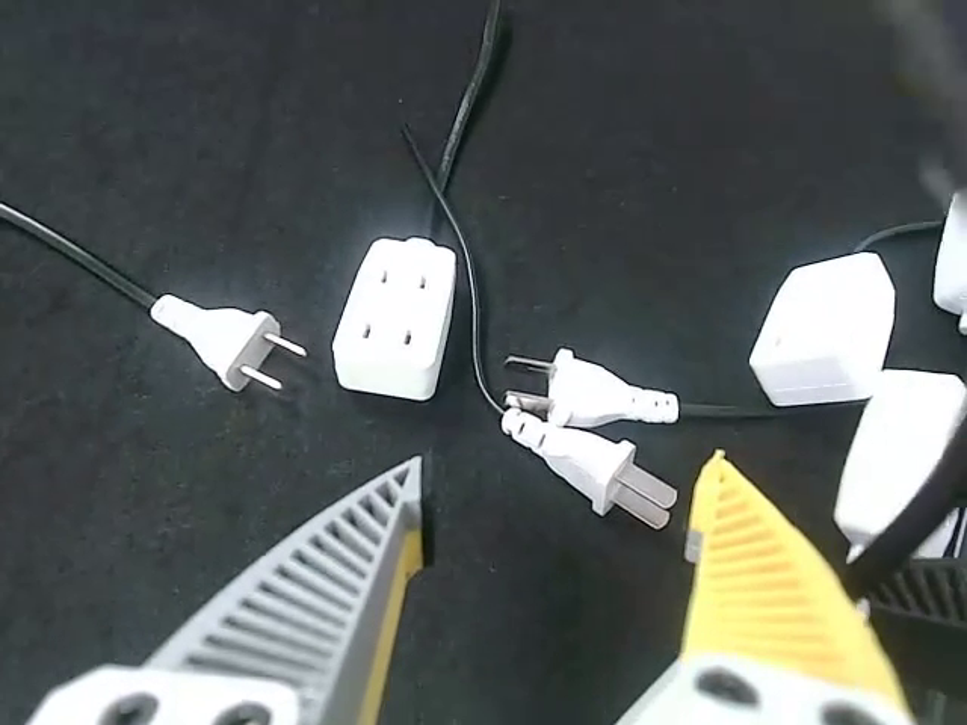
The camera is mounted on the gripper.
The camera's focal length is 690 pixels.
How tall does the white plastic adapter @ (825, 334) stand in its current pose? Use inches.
1.1 inches
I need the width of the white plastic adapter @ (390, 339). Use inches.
1.2 inches
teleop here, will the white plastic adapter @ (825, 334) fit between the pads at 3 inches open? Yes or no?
yes
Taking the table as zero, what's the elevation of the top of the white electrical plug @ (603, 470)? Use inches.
0.8 inches
